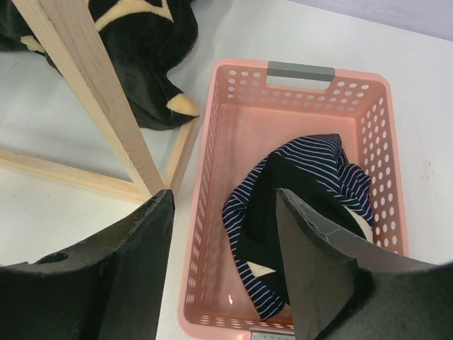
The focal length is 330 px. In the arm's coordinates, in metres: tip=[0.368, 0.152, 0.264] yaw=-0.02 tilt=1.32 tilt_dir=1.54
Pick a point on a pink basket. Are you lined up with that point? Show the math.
Pink basket: at (261, 114)
Going straight down, the gripper lands at: (217, 264)
Error right in the picture ~ 0.057 m
Error up in the picture ~ 0.198 m
Picture right, in the arm's axes = (cos(yaw), sin(yaw)) = (cos(-0.02), sin(-0.02)) = (1.000, -0.020)
Picture up, in the arm's axes = (-sin(yaw), cos(yaw)) = (0.020, 1.000)
Move = error right * picture right + error up * picture up = 0.057 * (1.000, -0.020) + 0.198 * (0.020, 1.000) = (0.061, 0.197) m
Target = tip + move = (0.368, 0.152) + (0.061, 0.197) = (0.429, 0.349) m
Length of the move = sqrt(0.061**2 + 0.197**2) = 0.206 m
Lined up (within 0.02 m)? 0.206 >= 0.02, so no
